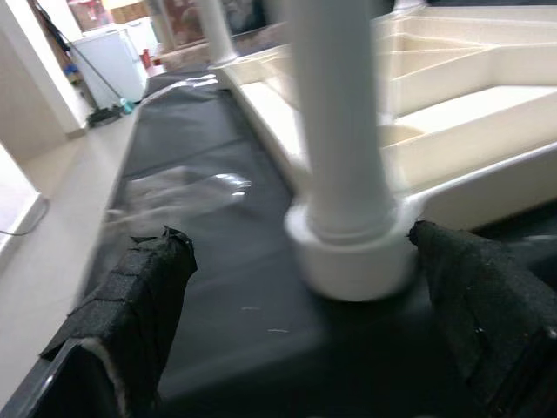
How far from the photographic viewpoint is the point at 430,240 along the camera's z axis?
3.74 inches

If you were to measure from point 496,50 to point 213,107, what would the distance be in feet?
1.127

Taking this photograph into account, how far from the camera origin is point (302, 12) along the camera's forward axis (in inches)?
4.30

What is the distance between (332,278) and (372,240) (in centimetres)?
3.2

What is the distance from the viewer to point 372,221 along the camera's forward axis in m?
0.140

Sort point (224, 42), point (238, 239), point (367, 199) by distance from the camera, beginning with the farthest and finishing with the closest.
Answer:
1. point (224, 42)
2. point (238, 239)
3. point (367, 199)

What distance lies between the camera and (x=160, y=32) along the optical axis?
46.05 inches

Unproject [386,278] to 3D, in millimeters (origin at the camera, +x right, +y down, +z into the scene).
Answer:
(48, 29, 158)

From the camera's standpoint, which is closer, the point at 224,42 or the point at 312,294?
the point at 312,294

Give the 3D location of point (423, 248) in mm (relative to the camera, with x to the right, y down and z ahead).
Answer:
(40, 10, 99)

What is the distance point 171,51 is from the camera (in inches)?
45.97

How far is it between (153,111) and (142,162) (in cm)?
20.8

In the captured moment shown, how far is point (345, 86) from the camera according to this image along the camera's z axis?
0.117m

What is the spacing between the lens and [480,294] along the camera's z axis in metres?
0.072

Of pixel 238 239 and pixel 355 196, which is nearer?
pixel 355 196

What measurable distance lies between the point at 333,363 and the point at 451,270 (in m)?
0.089

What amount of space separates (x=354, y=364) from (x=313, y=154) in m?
0.091

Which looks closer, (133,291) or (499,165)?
(133,291)

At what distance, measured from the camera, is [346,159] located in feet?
0.433

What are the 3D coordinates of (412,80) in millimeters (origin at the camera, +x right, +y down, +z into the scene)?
(117, -117, 312)

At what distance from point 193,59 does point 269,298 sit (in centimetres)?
115.7

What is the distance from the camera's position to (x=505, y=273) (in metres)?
0.068

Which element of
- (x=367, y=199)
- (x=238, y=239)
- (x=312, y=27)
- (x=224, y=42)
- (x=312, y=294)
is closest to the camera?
(x=312, y=27)
